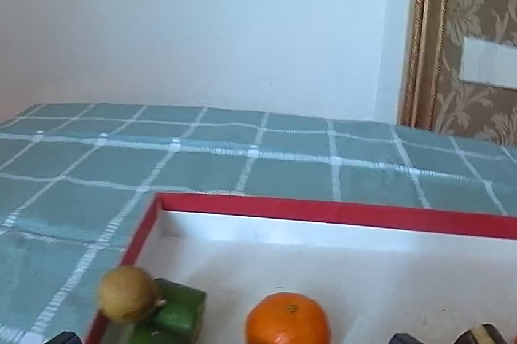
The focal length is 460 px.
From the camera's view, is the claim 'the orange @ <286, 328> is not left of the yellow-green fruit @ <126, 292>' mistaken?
No.
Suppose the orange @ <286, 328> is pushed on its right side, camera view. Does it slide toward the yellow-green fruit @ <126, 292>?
Yes.
